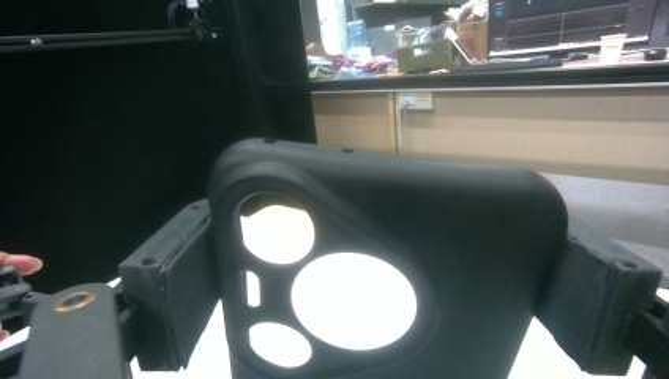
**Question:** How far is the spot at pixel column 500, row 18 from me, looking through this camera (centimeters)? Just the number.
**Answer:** 157.1

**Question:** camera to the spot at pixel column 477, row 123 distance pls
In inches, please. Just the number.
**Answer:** 60.1

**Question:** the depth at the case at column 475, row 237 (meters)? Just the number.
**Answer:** 0.076

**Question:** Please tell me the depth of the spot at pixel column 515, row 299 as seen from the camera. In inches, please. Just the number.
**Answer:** 3.1

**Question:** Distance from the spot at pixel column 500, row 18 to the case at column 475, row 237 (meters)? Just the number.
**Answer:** 1.849

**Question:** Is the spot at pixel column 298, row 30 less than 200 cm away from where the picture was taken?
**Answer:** yes

